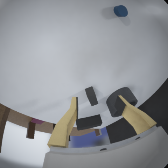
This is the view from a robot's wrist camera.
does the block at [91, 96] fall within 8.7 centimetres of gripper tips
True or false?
true
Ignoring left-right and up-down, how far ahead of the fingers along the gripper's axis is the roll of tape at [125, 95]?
4.6 centimetres
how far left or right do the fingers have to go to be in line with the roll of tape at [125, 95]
right by 9.5 centimetres
